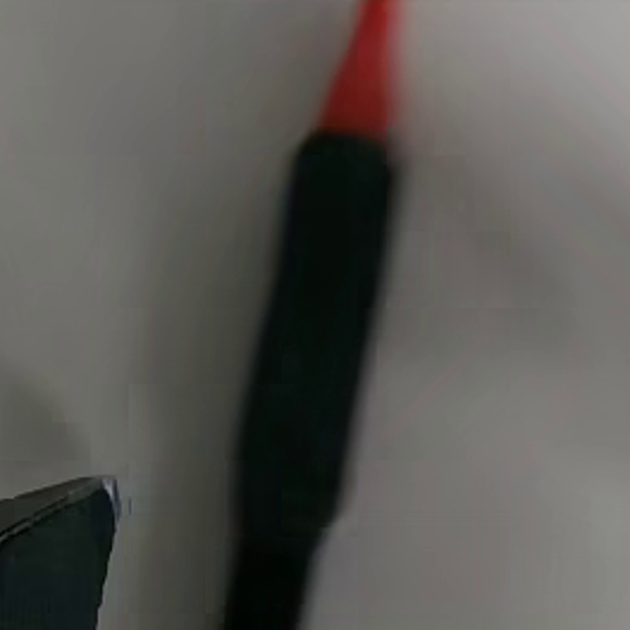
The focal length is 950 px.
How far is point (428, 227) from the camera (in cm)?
11.6
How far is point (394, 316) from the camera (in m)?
0.115
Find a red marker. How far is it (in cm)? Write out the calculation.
Pixel: (306, 373)
Edge pixels: (236, 452), (342, 472)
Apparent span = sqrt((342 - 236)^2 + (472 - 452)^2) = 108 px
Real span ≈ 1.3 cm
Depth = focal length * real span / apparent span = 950 * 1.3 / 108 = 11.4 cm
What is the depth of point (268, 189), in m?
0.112
